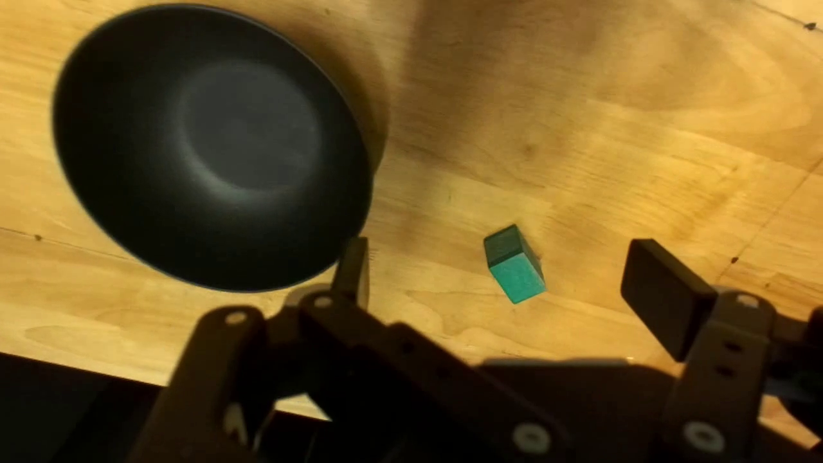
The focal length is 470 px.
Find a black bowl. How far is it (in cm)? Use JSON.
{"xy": [251, 129], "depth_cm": 31.0}
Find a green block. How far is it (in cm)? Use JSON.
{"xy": [516, 267], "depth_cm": 31.5}
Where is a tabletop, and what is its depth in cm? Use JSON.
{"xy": [611, 160], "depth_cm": 31.4}
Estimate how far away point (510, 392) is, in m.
0.076
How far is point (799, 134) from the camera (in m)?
0.300
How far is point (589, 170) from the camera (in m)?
0.318
